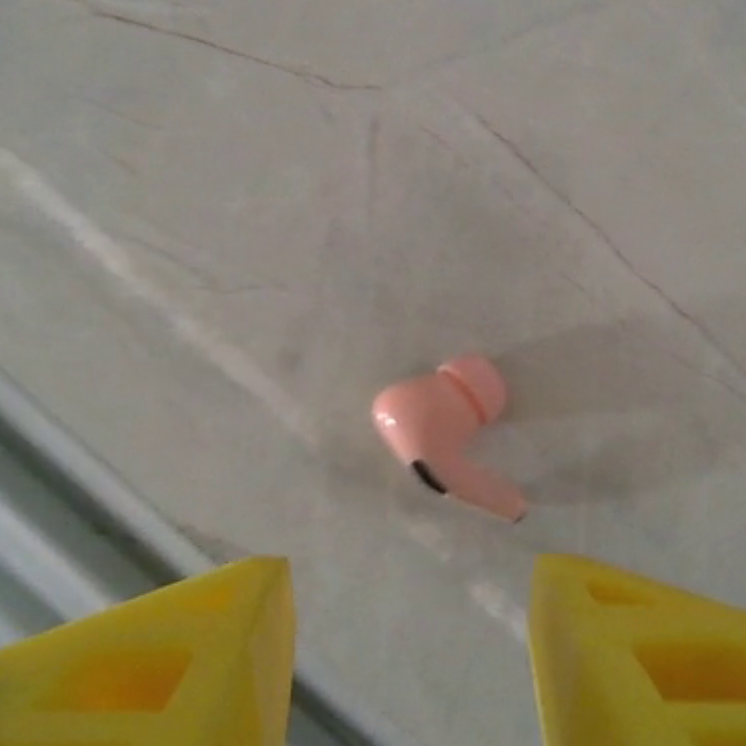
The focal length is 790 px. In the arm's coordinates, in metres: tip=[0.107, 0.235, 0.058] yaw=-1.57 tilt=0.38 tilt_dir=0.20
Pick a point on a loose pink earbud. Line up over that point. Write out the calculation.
Loose pink earbud: at (446, 428)
Going straight down, the gripper lands at: (425, 491)
Error right in the picture ≈ 0.003 m
Error up in the picture ≈ 0.009 m
Picture right, in the arm's axes = (cos(yaw), sin(yaw)) = (cos(-1.57), sin(-1.57)) = (0.001, -1.000)
Picture up, in the arm's axes = (-sin(yaw), cos(yaw)) = (1.000, 0.001)
Move = error right · picture right + error up · picture up = 0.003 · (0.001, -1.000) + 0.009 · (1.000, 0.001) = (0.009, -0.003) m
New position = tip + move = (0.107, 0.235) + (0.009, -0.003) = (0.116, 0.232) m
Distance to move = √(0.009² + (-0.003)²) = 0.009 m
Lined up before moving (within 0.02 m)? 0.009 < 0.02, so yes
